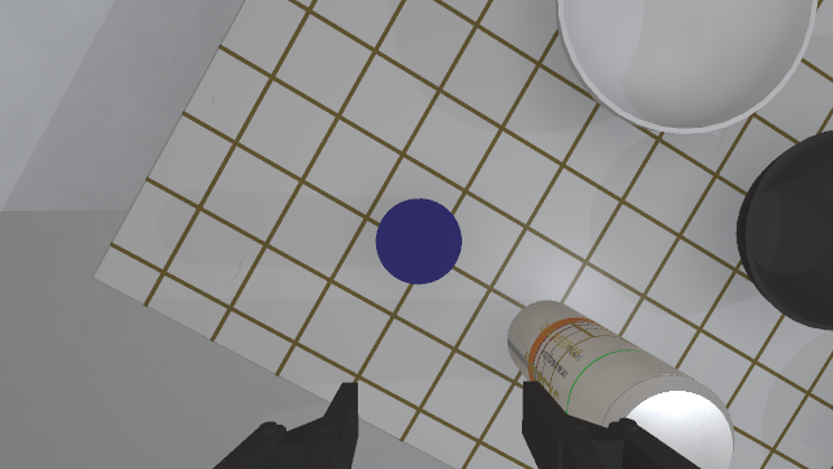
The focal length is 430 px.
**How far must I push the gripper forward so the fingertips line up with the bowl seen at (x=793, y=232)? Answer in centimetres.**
14.1

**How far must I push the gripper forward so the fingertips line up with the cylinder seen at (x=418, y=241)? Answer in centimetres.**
7.6

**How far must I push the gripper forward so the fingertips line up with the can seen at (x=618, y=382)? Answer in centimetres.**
1.2

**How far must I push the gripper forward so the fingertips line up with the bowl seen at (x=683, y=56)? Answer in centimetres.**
14.1

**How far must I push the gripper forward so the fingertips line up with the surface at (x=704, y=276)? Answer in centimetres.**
14.1

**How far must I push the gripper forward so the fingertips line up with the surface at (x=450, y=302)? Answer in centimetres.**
13.4

